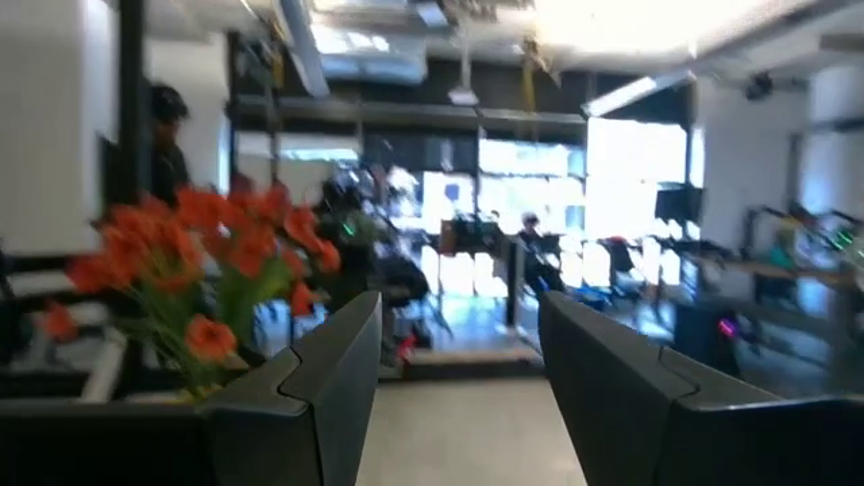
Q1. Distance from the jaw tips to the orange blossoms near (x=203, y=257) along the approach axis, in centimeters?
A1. Roughly 28.2 centimeters.

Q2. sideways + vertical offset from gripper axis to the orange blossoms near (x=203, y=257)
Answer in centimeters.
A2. Go 22.5 centimeters left and 10.5 centimeters down.

